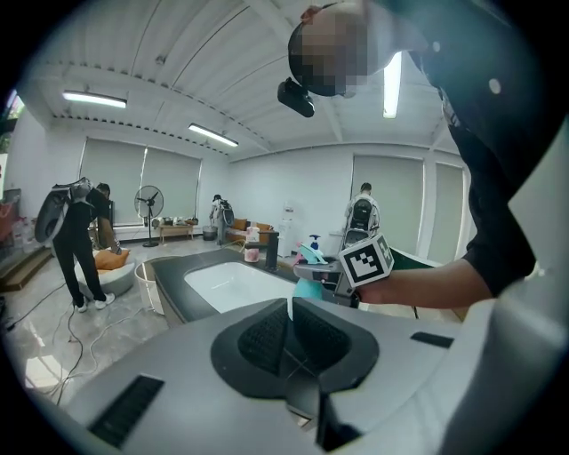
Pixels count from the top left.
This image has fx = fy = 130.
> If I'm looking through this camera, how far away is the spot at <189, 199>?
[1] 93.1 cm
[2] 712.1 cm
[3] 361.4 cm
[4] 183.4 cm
3
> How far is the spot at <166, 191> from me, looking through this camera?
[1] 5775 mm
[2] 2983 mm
2
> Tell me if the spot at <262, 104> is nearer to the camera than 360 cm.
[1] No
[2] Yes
2
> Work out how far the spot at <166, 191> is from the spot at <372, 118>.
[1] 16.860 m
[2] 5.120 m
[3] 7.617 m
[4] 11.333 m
2
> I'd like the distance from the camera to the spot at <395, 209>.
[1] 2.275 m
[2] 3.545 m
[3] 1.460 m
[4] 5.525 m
1
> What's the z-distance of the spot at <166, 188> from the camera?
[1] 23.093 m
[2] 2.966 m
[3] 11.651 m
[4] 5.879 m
2
